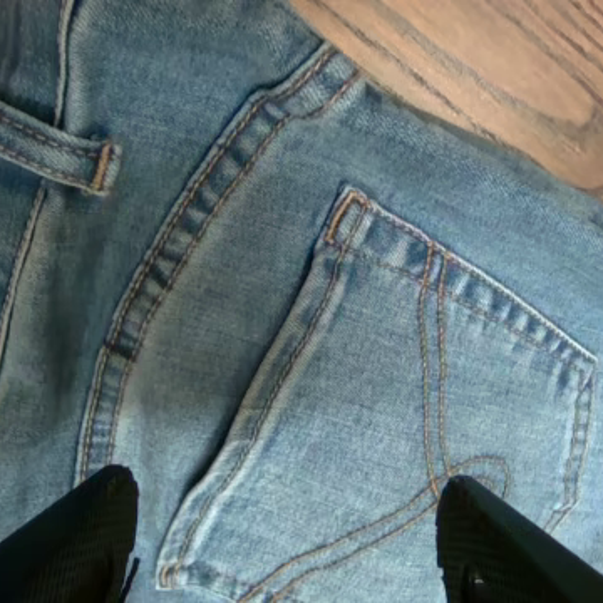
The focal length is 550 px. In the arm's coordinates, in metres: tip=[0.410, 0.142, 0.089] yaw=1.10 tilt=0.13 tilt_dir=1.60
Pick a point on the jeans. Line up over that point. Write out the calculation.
Jeans: pixel (247, 290)
Spot straight below the gripper: (266, 355)
Gap right in the picture ~ -0.005 m
Gap up in the picture ~ 0.018 m
Picture right, in the arm's axes = (cos(yaw), sin(yaw)) = (cos(1.10), sin(1.10)) = (0.454, 0.891)
Picture up, in the arm's axes = (-sin(yaw), cos(yaw)) = (-0.891, 0.454)
Move = gap right * picture right + gap up * picture up = -0.005 * (0.454, 0.891) + 0.018 * (-0.891, 0.454) = (-0.018, 0.004) m
New position = tip + move = (0.410, 0.142) + (-0.018, 0.004) = (0.392, 0.146) m
Length of the move = sqrt((-0.018)**2 + 0.004**2) = 0.018 m
Lined up before the move (within 0.02 m)? 0.018 < 0.02, so yes
